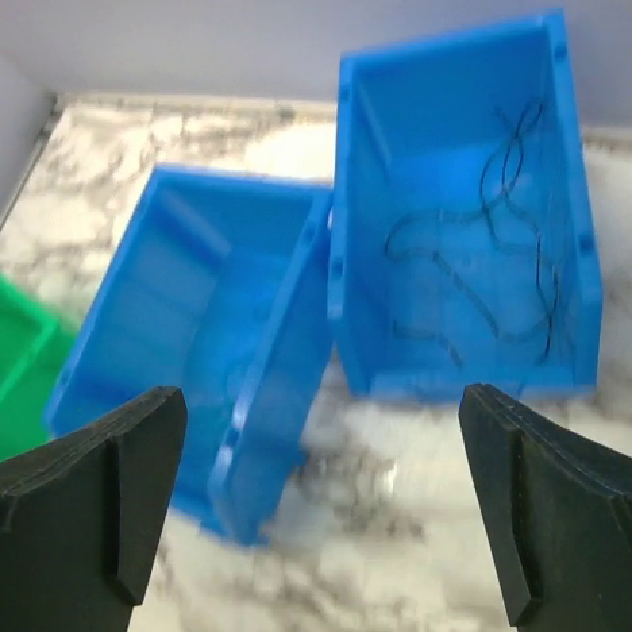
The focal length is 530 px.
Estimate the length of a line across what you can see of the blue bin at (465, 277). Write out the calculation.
Real span: about 14.9 cm
Edges: (332, 235), (588, 199)
Span in the image = sqrt((588 - 332)^2 + (235 - 199)^2) = 259 px
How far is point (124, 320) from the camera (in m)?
0.392
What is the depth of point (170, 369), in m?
0.447
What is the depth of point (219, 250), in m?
0.474
